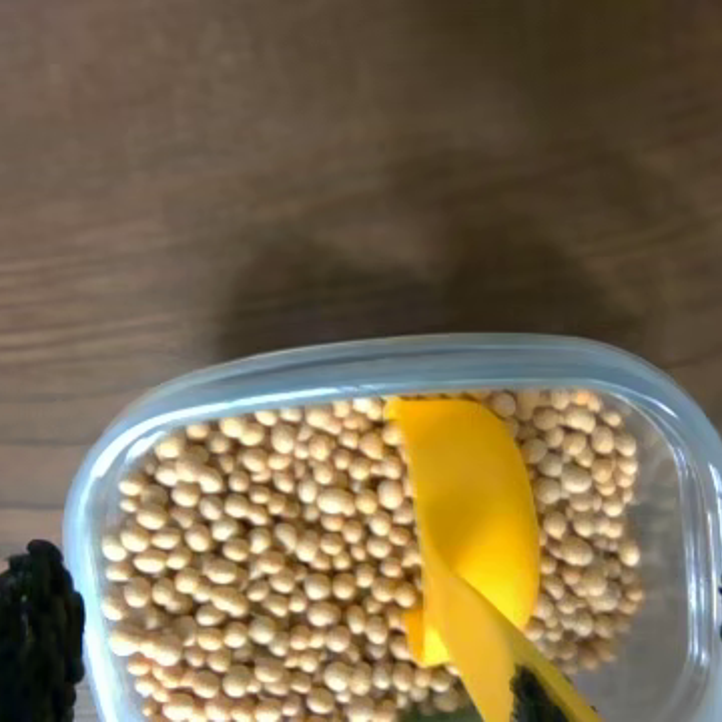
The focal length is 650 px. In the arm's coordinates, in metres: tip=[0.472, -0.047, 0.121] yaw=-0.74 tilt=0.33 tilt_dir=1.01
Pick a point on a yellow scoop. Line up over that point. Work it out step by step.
Yellow scoop: at (472, 492)
Where the gripper would land: (398, 464)
Offset right in the picture: about 0.018 m
Offset up in the picture: about -0.004 m
Picture right, in the arm's axes = (cos(yaw), sin(yaw)) = (cos(-0.74), sin(-0.74)) = (0.738, -0.674)
Picture up, in the arm's axes = (-sin(yaw), cos(yaw)) = (0.674, 0.738)
Move = offset right * picture right + offset up * picture up = 0.018 * (0.738, -0.674) + (-0.004) * (0.674, 0.738) = (0.011, -0.015) m
Target = tip + move = (0.472, -0.047) + (0.011, -0.015) = (0.483, -0.062) m
Distance to move = sqrt(0.011^2 + (-0.015)^2) = 0.019 m
Already lined up (within 0.02 m)? 0.019 < 0.02, so yes
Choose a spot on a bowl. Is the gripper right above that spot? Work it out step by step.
Bowl: at (668, 678)
Where the gripper would land: (398, 464)
Offset right in the picture: about 0.070 m
Offset up in the picture: about -0.054 m
Picture right, in the arm's axes = (cos(yaw), sin(yaw)) = (cos(-0.74), sin(-0.74)) = (0.738, -0.674)
Picture up, in the arm's axes = (-sin(yaw), cos(yaw)) = (0.674, 0.738)
Move = offset right * picture right + offset up * picture up = 0.070 * (0.738, -0.674) + (-0.054) * (0.674, 0.738) = (0.015, -0.087) m
Target = tip + move = (0.472, -0.047) + (0.015, -0.087) = (0.487, -0.134) m
Distance to move = sqrt(0.015^2 + (-0.087)^2) = 0.088 m
Lined up (within 0.02 m)? 0.088 >= 0.02, so no
